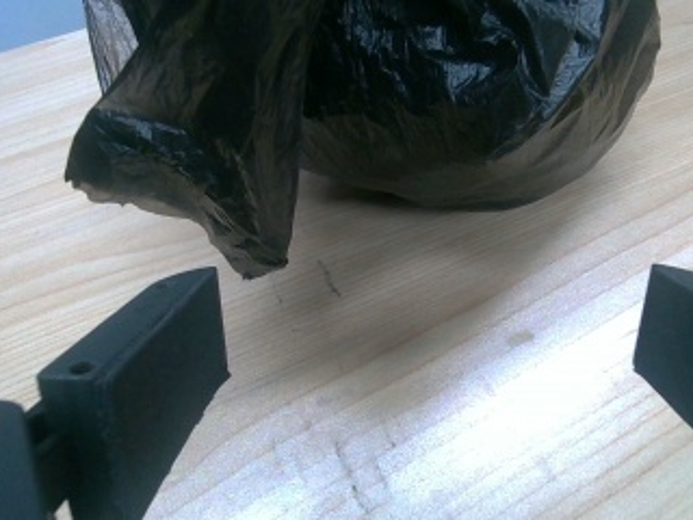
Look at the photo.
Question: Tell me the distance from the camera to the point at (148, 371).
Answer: About 71 millimetres.

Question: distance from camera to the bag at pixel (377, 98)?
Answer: About 121 millimetres.

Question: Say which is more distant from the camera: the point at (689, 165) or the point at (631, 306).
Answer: The point at (689, 165).

